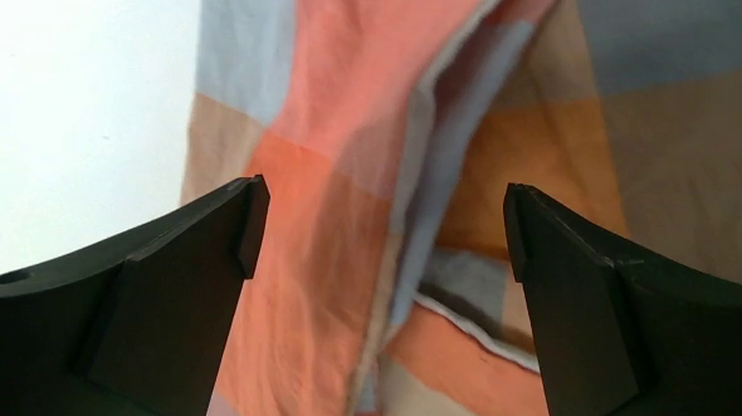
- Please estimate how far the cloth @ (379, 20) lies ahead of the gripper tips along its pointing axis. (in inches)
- 2.7 in
